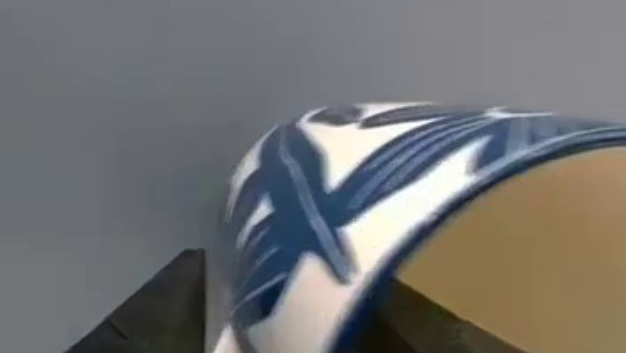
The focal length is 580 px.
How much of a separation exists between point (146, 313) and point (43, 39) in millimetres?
110

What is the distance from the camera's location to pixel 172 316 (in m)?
0.074

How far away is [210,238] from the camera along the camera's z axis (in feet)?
0.602

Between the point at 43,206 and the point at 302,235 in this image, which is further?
the point at 43,206

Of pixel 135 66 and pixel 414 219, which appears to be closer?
pixel 414 219

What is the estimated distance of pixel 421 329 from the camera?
0.253 feet

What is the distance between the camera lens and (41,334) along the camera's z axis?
171 millimetres

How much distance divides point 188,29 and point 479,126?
103 millimetres

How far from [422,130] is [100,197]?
0.111m

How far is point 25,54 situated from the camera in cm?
15.2

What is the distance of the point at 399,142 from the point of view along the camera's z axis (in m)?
0.092

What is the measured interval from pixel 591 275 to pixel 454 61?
96 millimetres

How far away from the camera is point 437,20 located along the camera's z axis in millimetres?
193

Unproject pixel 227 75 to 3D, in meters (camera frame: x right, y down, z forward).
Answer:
(-0.026, -0.031, 0.174)

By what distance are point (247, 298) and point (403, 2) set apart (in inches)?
4.95

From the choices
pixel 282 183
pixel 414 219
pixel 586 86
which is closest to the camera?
pixel 414 219

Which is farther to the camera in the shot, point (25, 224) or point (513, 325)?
point (25, 224)

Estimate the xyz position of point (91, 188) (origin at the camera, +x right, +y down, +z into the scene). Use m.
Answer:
(-0.067, 0.004, 0.167)

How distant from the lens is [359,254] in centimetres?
7.9

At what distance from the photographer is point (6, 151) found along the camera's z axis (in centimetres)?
15.6

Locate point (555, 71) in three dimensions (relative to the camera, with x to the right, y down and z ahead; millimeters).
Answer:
(82, -36, 214)

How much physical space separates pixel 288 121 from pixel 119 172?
5.5 cm

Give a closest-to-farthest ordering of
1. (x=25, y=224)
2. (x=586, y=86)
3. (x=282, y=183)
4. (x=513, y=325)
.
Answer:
(x=282, y=183) → (x=513, y=325) → (x=25, y=224) → (x=586, y=86)
